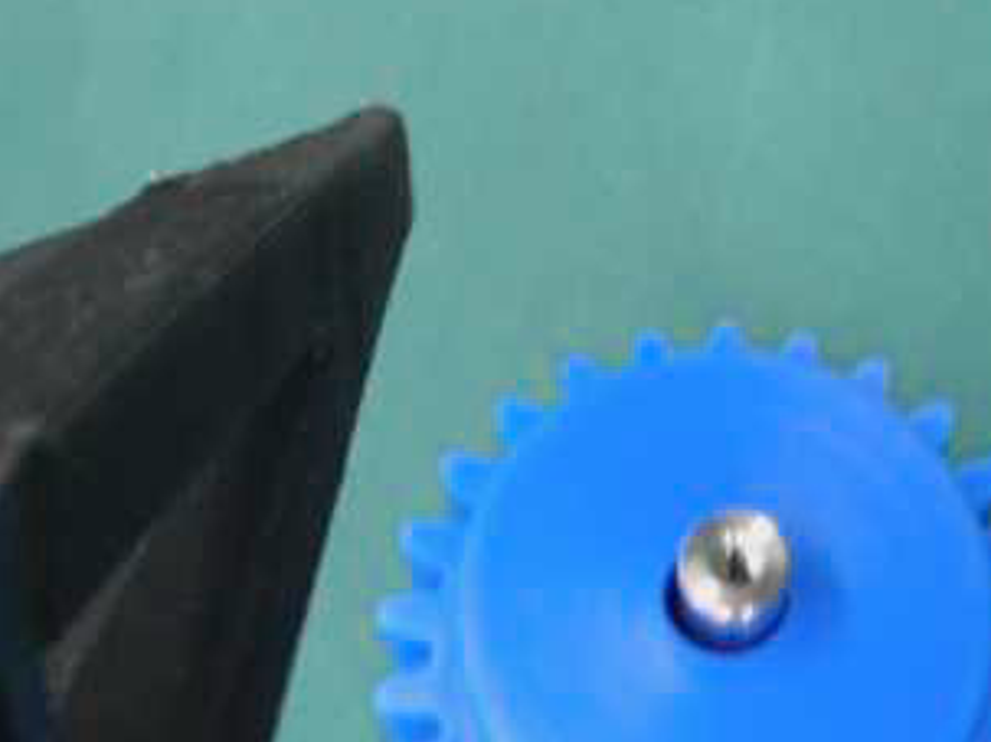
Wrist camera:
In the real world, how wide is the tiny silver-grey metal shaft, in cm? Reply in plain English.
1.2 centimeters, roughly.
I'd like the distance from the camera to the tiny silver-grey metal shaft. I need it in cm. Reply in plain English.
22.4 centimeters, roughly.
